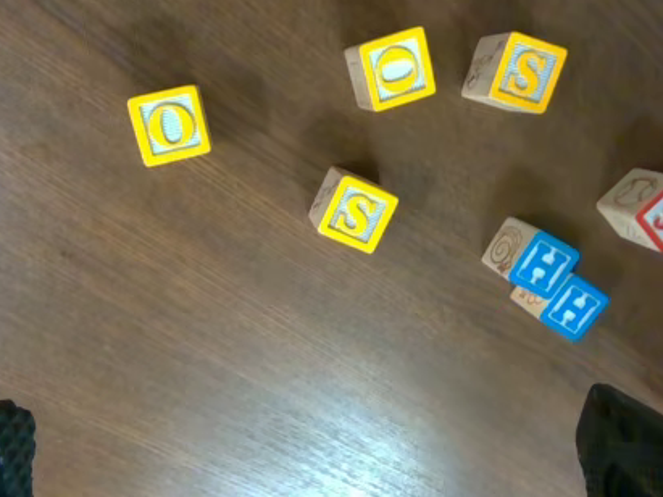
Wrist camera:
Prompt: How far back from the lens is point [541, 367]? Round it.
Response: 34 cm

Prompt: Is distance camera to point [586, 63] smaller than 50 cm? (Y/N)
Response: Y

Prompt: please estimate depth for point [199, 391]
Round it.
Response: 30 cm

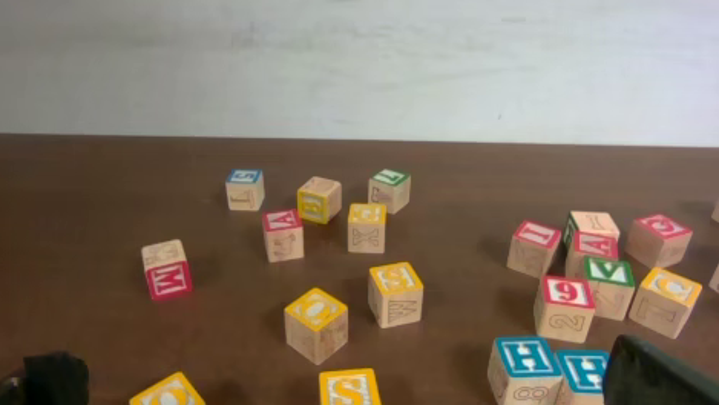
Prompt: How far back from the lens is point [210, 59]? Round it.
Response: 59 cm

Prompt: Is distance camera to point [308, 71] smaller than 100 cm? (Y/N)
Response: Y

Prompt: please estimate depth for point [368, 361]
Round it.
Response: 32 cm

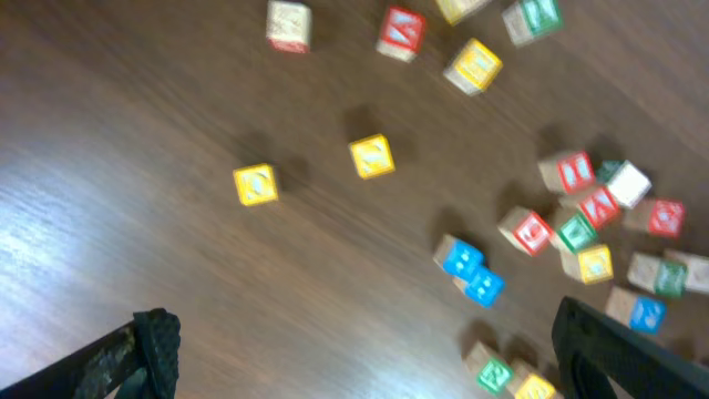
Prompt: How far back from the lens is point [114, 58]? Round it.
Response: 32 cm

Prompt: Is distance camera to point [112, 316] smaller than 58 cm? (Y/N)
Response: Y

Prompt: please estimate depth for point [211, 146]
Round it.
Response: 34 cm

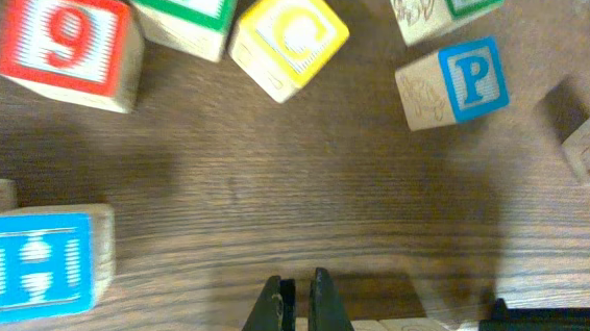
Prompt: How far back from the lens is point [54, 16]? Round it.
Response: 10 cm

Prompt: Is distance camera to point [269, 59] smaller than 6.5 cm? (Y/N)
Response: N

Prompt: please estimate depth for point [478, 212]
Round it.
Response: 18 cm

